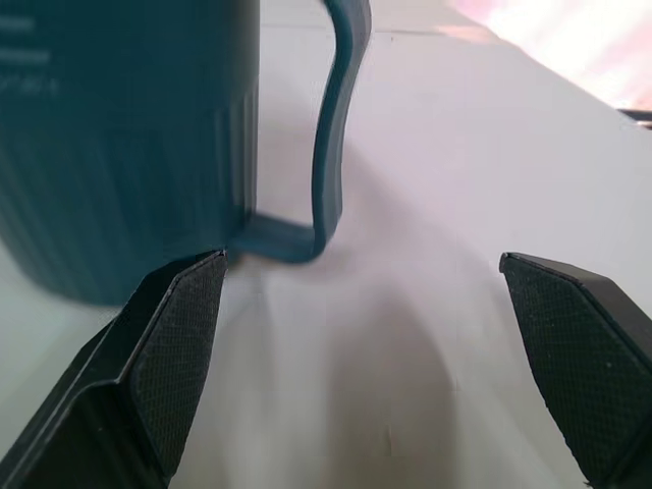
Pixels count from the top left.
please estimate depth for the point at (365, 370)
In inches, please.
4.3 inches.

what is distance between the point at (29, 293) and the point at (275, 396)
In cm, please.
7.4 centimetres.

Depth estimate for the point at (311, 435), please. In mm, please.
95 millimetres.

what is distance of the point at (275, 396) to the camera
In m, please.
0.101 metres.

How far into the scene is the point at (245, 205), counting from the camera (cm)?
12.3 centimetres.

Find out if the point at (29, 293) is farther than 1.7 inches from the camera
Yep.

